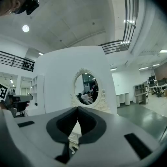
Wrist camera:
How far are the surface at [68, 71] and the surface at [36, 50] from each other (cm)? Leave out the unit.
488.0
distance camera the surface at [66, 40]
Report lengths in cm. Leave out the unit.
358.3
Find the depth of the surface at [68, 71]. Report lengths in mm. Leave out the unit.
1035
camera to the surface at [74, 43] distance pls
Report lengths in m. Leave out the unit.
4.031
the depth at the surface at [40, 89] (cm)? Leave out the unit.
127.7
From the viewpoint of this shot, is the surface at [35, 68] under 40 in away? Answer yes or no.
no
